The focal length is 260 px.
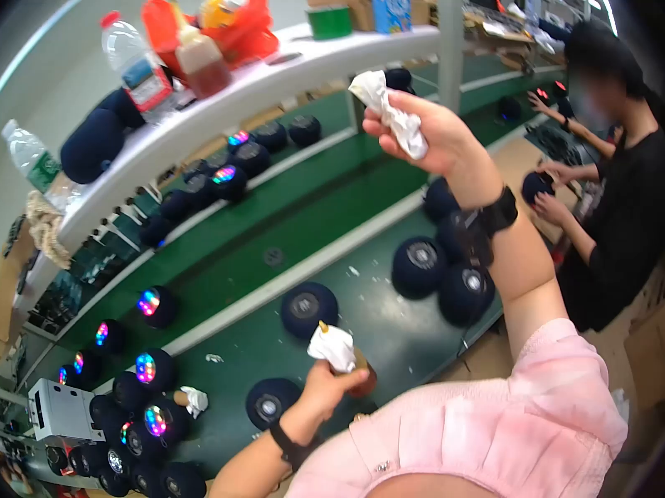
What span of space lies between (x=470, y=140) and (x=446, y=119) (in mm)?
33

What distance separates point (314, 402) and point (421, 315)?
373 mm

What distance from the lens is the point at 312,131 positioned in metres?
0.920

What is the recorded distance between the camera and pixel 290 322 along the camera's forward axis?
1.864ft

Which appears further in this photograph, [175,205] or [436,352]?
[175,205]

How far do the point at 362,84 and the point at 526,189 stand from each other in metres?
0.733

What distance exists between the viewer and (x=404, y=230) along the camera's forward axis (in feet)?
2.399

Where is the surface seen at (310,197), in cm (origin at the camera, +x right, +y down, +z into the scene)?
(-8.4, -19.6, 95.6)

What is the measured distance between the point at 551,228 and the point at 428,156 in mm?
661

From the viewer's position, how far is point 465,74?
3.495 feet

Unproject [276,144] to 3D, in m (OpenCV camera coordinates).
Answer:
(-0.224, -0.429, 0.967)

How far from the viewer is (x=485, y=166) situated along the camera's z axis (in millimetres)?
221

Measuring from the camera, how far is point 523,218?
9.68 inches

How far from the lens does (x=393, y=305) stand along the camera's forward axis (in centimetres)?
61.8

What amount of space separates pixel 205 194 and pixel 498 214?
916mm

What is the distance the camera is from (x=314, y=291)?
562mm

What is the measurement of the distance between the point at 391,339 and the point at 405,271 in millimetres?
169

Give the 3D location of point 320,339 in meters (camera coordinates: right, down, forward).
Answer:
(-0.016, 0.127, 0.341)

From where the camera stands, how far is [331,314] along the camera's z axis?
0.554 meters
